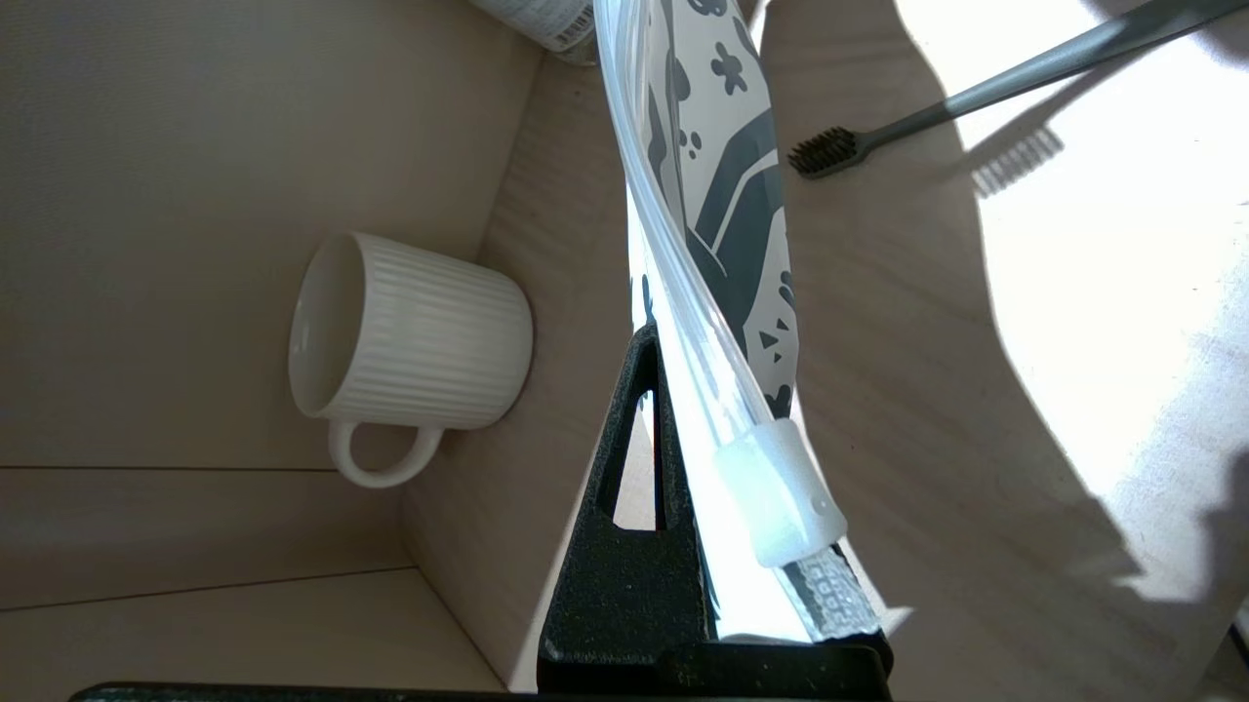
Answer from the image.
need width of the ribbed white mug 119 mm
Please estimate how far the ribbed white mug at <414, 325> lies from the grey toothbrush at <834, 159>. 191 mm
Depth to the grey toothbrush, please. 229 mm
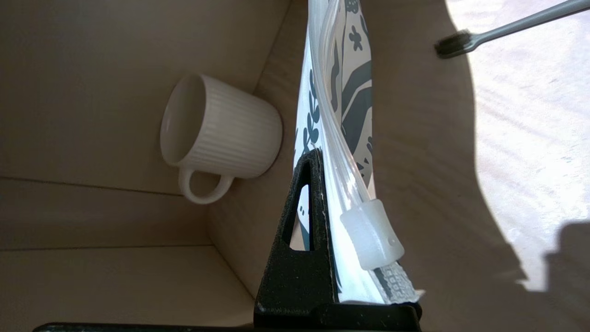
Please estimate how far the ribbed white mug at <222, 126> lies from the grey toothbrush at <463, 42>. 198 mm
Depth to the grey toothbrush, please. 208 mm
